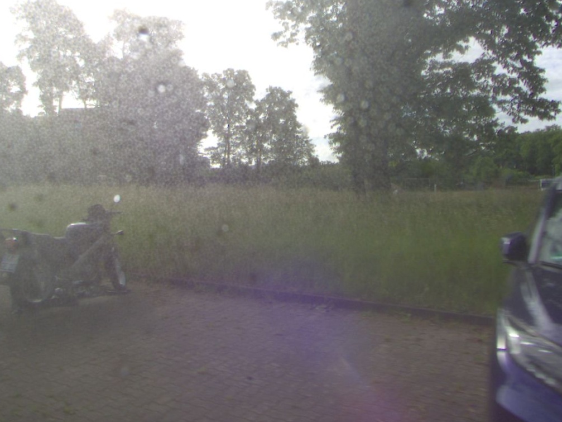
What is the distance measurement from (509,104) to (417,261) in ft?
76.1

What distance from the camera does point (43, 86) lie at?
181ft

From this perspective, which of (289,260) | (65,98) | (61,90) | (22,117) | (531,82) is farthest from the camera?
(22,117)

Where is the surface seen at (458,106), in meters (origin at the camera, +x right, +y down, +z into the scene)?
(7.96, -4.60, 26.00)

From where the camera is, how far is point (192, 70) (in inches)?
2136

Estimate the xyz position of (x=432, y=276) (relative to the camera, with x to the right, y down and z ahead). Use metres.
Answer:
(1.85, 0.77, 7.21)

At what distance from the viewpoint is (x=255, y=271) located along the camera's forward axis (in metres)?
7.90

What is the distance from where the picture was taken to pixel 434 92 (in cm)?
2629

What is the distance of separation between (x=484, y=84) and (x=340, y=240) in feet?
74.1

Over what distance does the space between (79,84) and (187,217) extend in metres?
54.3

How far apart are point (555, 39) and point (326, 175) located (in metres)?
50.7

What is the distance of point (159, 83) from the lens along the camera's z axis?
57.3 meters

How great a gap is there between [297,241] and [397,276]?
1603 mm

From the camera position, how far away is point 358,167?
22.4 m

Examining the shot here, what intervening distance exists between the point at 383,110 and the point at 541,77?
8.15m

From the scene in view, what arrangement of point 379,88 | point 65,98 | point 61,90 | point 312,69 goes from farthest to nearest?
1. point 65,98
2. point 61,90
3. point 312,69
4. point 379,88

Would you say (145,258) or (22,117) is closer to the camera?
(145,258)

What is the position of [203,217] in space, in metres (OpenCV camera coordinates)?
(-1.30, 0.11, 9.13)

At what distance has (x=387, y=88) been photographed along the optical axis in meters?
21.5

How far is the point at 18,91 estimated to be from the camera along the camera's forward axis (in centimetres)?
7260

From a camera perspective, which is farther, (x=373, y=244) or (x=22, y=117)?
(x=22, y=117)

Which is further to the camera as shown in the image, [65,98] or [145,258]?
[65,98]

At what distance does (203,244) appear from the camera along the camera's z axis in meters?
8.58
